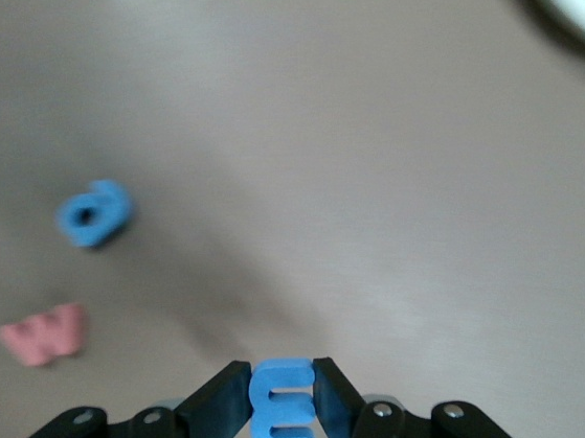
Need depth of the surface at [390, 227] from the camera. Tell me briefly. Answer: Somewhere near 226 mm.
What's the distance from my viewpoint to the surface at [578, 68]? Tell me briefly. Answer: The surface at [578, 68] sits about 239 mm away.
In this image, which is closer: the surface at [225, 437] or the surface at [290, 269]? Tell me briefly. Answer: That's the surface at [225, 437].
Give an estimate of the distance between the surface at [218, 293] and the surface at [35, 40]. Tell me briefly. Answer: roughly 165 mm
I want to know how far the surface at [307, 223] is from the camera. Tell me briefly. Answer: The surface at [307, 223] sits about 223 mm away.
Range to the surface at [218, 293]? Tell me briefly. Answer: It's about 218 mm away.
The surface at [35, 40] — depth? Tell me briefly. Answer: 219 mm or so.
